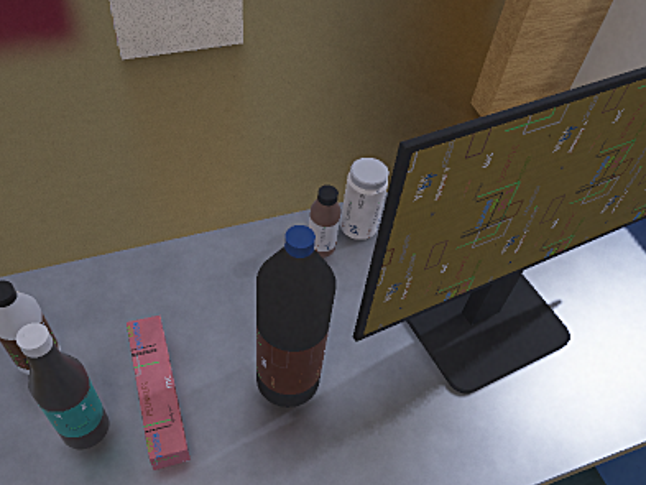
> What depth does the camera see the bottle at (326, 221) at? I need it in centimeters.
93.2 cm
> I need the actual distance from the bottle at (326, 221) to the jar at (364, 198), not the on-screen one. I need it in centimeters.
6.9 cm
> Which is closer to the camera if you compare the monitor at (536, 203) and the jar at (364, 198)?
the monitor
